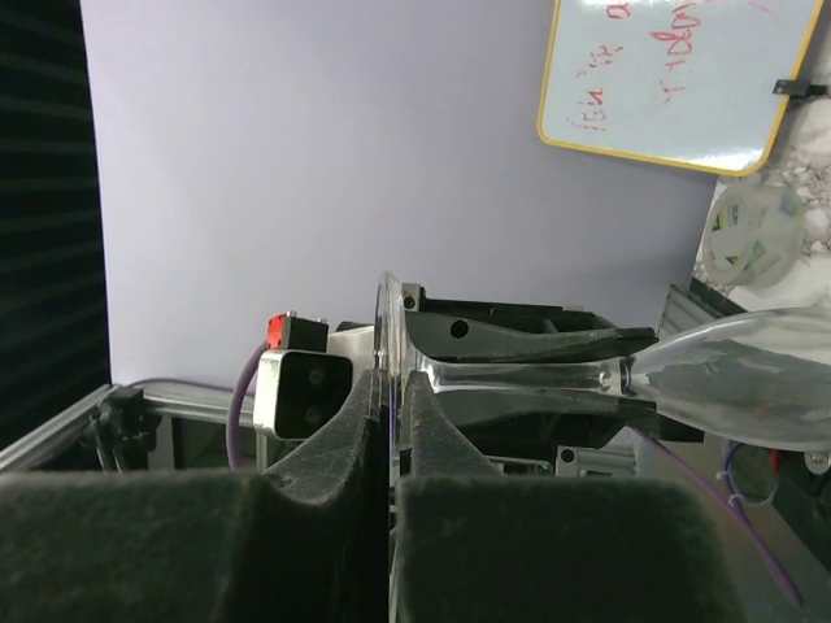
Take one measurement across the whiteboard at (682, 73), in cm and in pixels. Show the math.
Real size ≈ 25.8 cm
Endpoints: (548, 54), (772, 87)
Size in pixels = √((772 − 548)² + (87 − 54)²) = 226 px
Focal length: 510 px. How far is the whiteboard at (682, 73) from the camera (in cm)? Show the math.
Depth = focal length × real size / size in pixels = 510 × 25.8 / 226 = 58.2 cm
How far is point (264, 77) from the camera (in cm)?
73.6
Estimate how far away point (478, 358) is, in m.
0.20
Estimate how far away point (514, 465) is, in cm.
22.4
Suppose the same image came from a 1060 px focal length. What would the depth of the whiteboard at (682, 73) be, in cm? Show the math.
Depth = focal length × real size / size in pixels = 1060 × 25.8 / 226 = 121.0 cm
